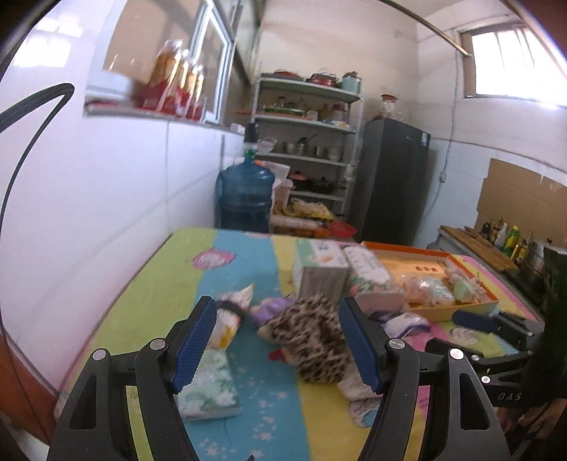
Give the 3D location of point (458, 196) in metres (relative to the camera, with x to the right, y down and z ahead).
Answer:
(1.663, -0.435, 1.501)

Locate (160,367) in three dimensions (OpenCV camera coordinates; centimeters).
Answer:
(-4.3, 4.5, 6.1)

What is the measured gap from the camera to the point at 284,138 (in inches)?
84.07

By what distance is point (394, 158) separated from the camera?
1.76m

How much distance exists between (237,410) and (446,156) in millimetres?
2478

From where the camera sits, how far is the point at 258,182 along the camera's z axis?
3.319 ft

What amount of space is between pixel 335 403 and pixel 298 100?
2.45 meters

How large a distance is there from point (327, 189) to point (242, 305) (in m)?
2.03

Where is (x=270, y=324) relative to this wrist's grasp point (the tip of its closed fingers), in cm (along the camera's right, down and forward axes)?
(-0.9, 4.6, 7.7)

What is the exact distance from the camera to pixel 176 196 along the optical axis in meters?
0.52

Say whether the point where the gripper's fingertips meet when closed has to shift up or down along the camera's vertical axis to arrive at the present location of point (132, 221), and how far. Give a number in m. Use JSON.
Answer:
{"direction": "up", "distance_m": 0.073}

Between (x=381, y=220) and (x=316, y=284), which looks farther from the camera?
(x=381, y=220)

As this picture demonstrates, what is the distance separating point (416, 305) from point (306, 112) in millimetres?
2224

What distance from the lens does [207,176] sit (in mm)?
793

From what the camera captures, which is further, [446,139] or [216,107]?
[446,139]

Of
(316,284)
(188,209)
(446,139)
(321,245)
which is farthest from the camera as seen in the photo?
(446,139)

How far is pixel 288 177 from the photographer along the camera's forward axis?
208.1cm

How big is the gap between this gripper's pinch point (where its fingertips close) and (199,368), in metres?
0.12

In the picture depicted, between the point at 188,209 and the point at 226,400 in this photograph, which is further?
the point at 188,209

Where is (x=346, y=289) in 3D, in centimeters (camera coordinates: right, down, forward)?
(9.6, 6.6, 30.0)

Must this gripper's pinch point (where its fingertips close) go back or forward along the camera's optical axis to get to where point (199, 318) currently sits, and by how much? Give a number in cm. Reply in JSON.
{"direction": "back", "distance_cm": 3.8}

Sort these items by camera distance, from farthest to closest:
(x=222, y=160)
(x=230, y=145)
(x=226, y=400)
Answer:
(x=230, y=145) > (x=222, y=160) > (x=226, y=400)

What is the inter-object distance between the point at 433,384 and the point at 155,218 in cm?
49.9

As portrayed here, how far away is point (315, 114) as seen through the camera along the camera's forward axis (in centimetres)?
196.6

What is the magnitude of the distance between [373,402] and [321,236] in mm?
992

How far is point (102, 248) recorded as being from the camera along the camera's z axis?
0.792 ft

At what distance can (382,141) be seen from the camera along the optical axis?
169.3cm
